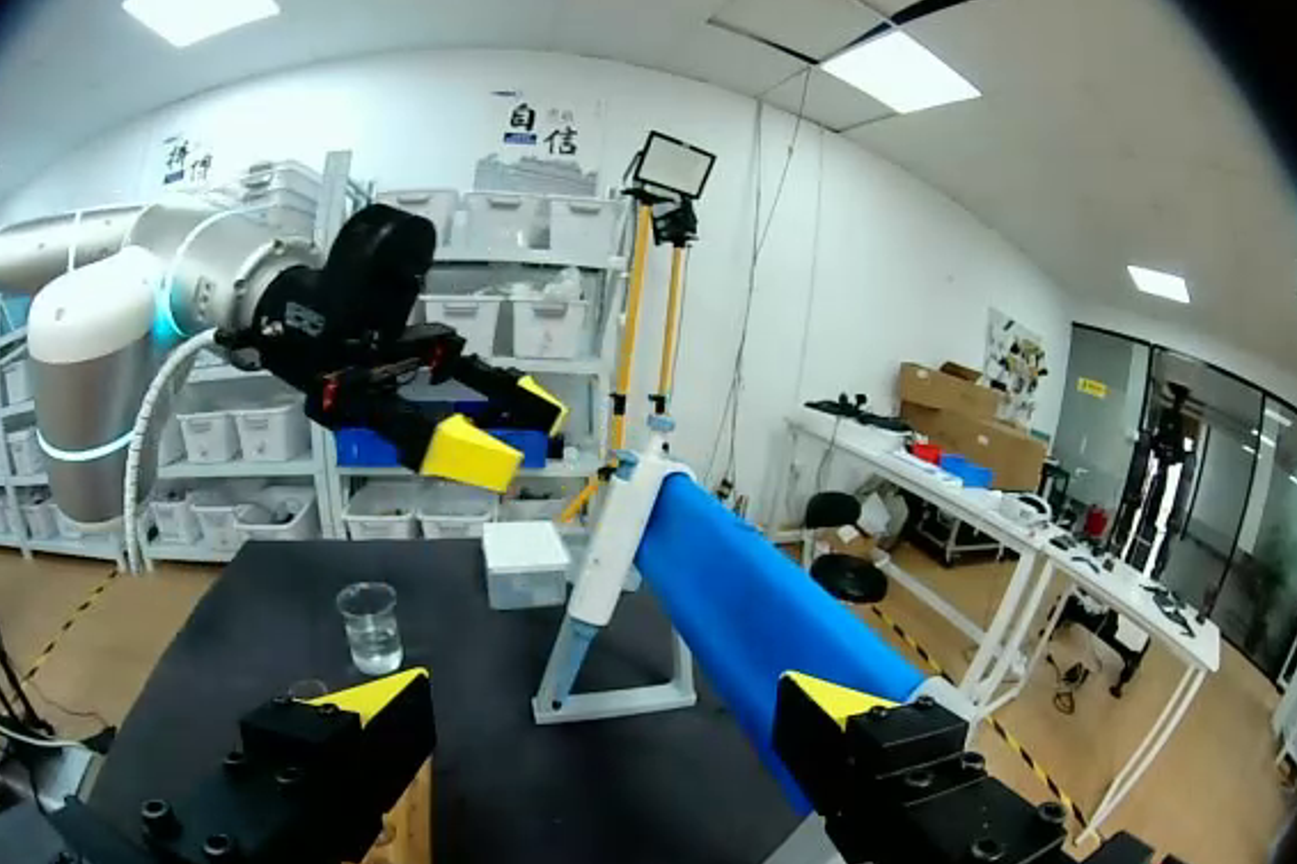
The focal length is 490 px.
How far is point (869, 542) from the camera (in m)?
2.075
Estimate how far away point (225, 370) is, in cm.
143.6
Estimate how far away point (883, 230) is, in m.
2.406
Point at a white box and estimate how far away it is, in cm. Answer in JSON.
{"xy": [523, 555], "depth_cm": 60.9}
